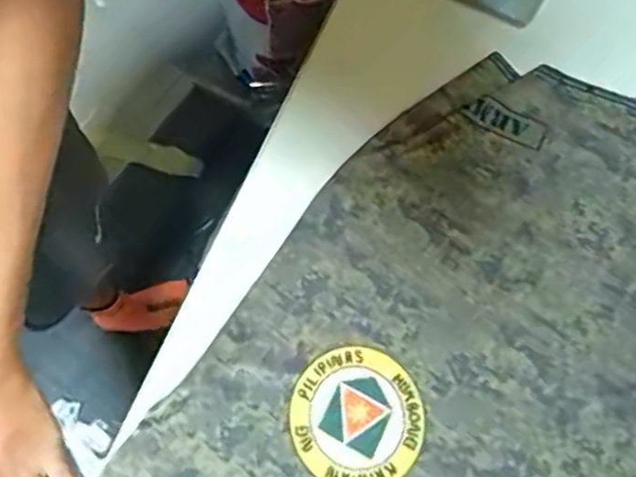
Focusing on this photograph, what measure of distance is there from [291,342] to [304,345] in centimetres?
1.0

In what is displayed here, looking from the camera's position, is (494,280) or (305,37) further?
(305,37)

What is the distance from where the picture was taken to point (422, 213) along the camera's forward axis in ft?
1.78

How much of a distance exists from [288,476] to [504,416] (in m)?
0.16

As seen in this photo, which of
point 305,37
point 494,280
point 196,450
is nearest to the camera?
point 196,450

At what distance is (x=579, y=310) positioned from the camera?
0.52 metres

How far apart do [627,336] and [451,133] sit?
20.5 cm

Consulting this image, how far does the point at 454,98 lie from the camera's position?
57.2cm

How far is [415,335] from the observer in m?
0.51

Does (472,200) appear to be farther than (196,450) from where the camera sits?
Yes

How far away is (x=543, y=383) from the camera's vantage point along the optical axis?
1.628 feet

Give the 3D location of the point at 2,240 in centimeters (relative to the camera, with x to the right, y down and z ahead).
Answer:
(-19.3, 0.1, 38.3)

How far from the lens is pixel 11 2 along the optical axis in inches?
11.72

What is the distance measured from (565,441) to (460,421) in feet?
0.23

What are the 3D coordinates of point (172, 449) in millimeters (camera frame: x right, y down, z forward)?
(-103, 144, 471)

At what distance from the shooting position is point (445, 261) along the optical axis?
0.53 metres

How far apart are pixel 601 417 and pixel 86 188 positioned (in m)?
0.52

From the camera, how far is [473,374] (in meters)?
0.50

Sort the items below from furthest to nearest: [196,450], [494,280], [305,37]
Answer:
[305,37]
[494,280]
[196,450]

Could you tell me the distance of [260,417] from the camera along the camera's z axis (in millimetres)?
482

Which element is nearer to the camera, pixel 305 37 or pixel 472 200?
pixel 472 200

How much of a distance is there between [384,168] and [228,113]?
99.0 cm

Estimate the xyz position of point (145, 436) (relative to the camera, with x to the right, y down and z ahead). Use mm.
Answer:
(-123, 136, 471)
